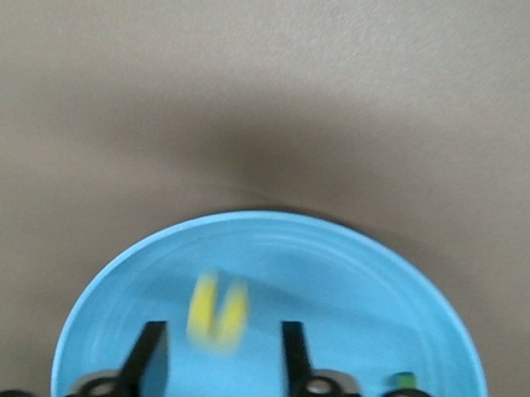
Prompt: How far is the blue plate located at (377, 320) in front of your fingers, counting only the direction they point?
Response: Approx. 58 millimetres

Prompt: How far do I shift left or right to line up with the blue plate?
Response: Right: 68 millimetres

